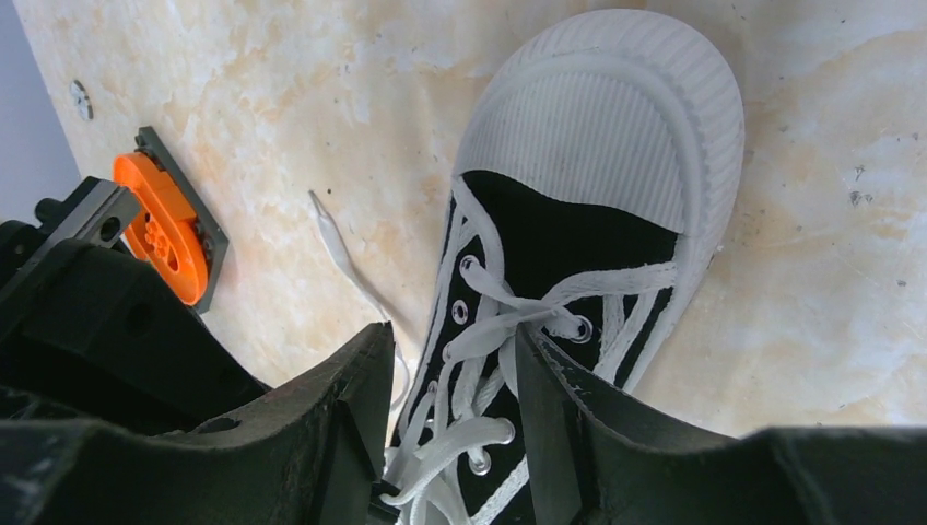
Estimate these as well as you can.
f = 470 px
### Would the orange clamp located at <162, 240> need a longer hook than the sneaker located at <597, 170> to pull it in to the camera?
Yes

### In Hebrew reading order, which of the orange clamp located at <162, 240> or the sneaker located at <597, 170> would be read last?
The orange clamp

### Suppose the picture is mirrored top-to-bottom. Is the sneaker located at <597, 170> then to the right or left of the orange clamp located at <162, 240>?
Right

